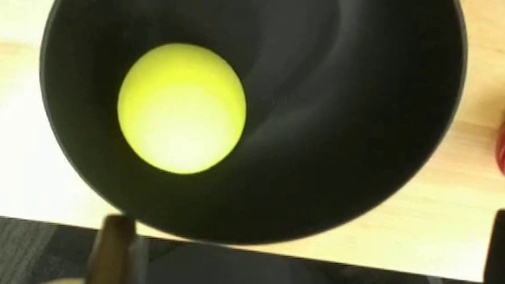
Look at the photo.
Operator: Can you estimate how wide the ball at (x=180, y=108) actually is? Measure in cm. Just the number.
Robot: 5.5
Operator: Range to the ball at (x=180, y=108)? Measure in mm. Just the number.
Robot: 263
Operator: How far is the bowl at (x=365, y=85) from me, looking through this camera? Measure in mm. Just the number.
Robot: 299
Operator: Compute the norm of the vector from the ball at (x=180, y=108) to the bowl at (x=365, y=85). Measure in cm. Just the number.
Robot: 9.3
